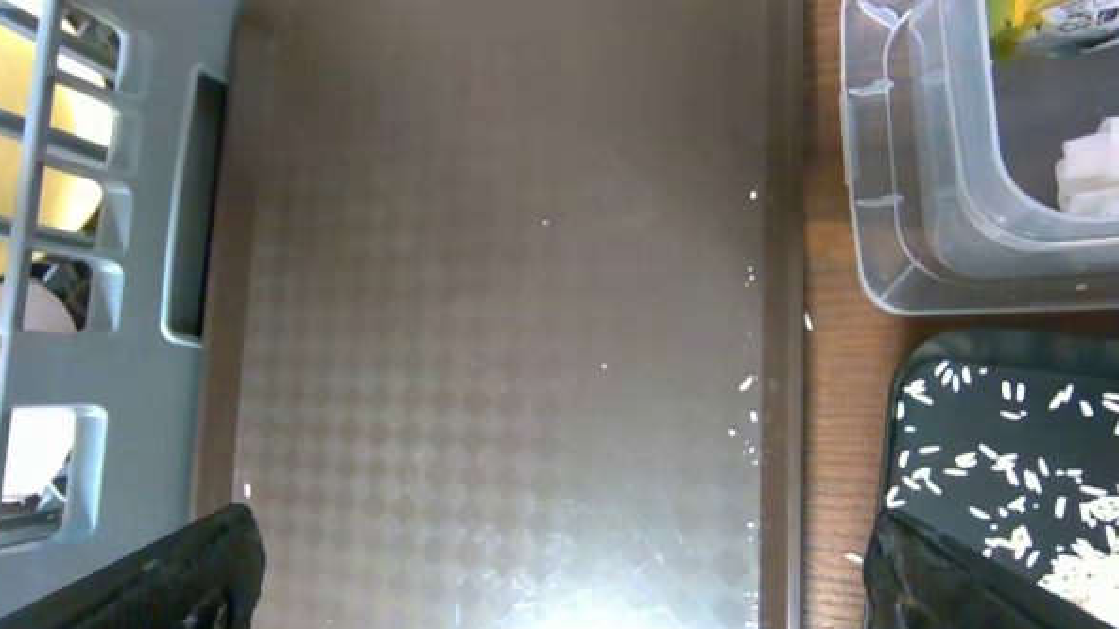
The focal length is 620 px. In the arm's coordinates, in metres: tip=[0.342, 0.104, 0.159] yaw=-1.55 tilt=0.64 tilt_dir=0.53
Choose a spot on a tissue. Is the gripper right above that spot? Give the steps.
Tissue: pixel (1112, 161)
Going straight down, the gripper lands at: (696, 471)
Error right in the image ≈ 0.135 m
Error up in the image ≈ 0.102 m
Image right, in the arm's axes = (cos(yaw), sin(yaw)) = (cos(-1.55), sin(-1.55)) = (0.021, -1.000)
Image up, in the arm's axes = (-sin(yaw), cos(yaw)) = (1.000, 0.021)
Move = error right * image right + error up * image up = 0.135 * (0.021, -1.000) + 0.102 * (1.000, 0.021) = (0.105, -0.133) m
New position = tip + move = (0.342, 0.104) + (0.105, -0.133) = (0.447, -0.029) m
Length of the move = sqrt(0.105^2 + (-0.133)^2) = 0.169 m
Lined up (within 0.02 m)? 0.169 >= 0.02, so no
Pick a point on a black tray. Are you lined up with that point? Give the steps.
Black tray: pixel (940, 378)
Going straight down, the gripper lands at: (696, 471)
Error right in the image ≈ 0.089 m
Error up in the image ≈ 0.036 m
Image right, in the arm's axes = (cos(yaw), sin(yaw)) = (cos(-1.55), sin(-1.55)) = (0.021, -1.000)
Image up, in the arm's axes = (-sin(yaw), cos(yaw)) = (1.000, 0.021)
Move = error right * image right + error up * image up = 0.089 * (0.021, -1.000) + 0.036 * (1.000, 0.021) = (0.038, -0.088) m
New position = tip + move = (0.342, 0.104) + (0.038, -0.088) = (0.380, 0.016) m
Length of the move = sqrt(0.038^2 + (-0.088)^2) = 0.096 m
Lined up (within 0.02 m)? 0.096 >= 0.02, so no
